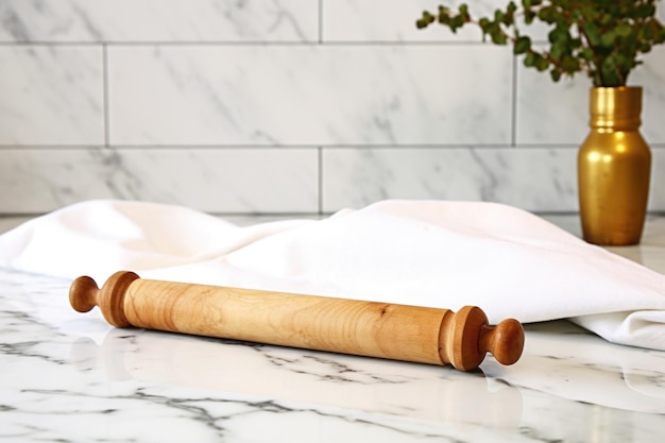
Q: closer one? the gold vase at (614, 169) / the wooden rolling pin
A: The wooden rolling pin
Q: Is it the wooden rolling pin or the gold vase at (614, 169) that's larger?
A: The wooden rolling pin
